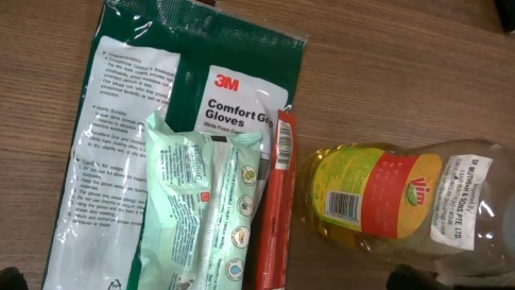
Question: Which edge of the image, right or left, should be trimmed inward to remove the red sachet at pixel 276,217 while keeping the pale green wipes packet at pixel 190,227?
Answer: right

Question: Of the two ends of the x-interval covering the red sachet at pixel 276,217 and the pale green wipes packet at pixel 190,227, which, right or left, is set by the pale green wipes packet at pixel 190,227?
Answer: left

